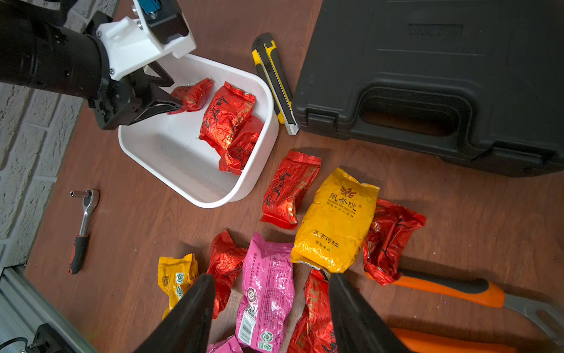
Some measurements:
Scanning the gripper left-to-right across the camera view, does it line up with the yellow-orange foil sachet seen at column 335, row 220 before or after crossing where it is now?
After.
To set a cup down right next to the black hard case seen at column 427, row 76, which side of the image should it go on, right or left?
Right.
